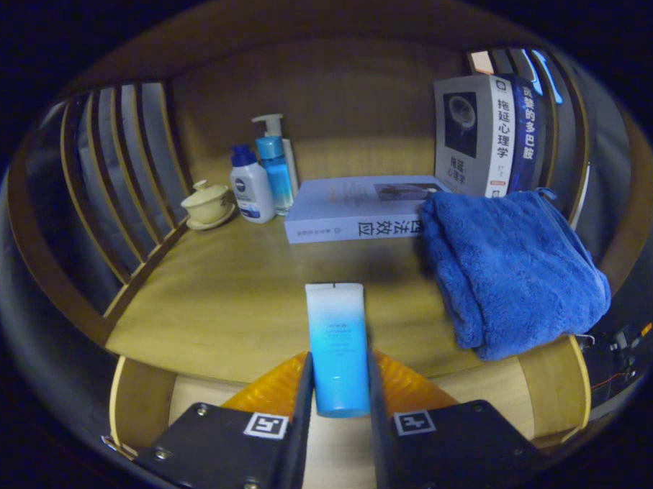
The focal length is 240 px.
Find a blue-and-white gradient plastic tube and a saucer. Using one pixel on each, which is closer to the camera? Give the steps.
Blue-and-white gradient plastic tube: at (338, 351), depth ≈ 12.8 cm
Saucer: at (205, 226), depth ≈ 33.2 cm
Compare the depths: 12.8 < 33.2
Closer: blue-and-white gradient plastic tube
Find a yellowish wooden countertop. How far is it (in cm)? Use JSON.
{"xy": [220, 299], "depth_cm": 21.8}
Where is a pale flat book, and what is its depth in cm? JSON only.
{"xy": [353, 210], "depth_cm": 27.7}
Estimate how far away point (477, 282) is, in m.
0.141
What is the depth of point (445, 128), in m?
0.284
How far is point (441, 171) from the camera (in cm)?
35.0
